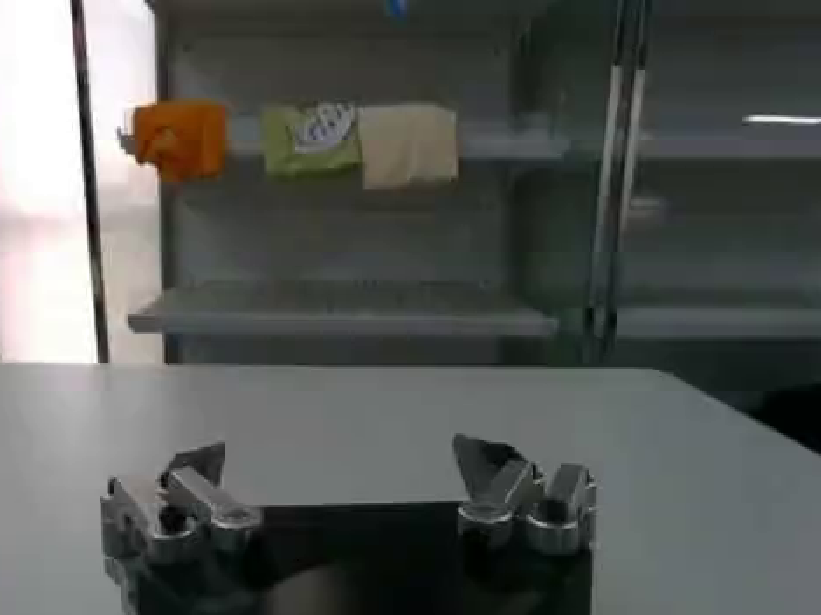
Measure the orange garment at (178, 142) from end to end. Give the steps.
Physical span ≈ 18.0 cm
Edges: (135, 142), (226, 142)
Span in pixels = 226 − 135 = 91 px
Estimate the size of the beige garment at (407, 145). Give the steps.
Physical span ≈ 18.8 cm
Edges: (361, 148), (457, 142)
Span in pixels = √((457 − 361)² + (148 − 142)²) = 96 px
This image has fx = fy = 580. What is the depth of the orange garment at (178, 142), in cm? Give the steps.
Distance = focal length × physical span ÷ span in pixels = 580 × 18.0 ÷ 91 = 114.7 cm
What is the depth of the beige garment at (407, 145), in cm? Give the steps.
Distance = focal length × physical span ÷ span in pixels = 580 × 18.8 ÷ 96 = 113.6 cm
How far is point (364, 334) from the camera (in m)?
1.20
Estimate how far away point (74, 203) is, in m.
1.77
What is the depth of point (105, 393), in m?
0.57
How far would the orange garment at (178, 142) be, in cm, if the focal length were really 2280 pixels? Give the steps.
Distance = focal length × physical span ÷ span in pixels = 2280 × 18.0 ÷ 91 = 451.0 cm
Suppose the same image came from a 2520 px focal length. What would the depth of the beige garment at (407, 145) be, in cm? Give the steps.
Distance = focal length × physical span ÷ span in pixels = 2520 × 18.8 ÷ 96 = 493.5 cm
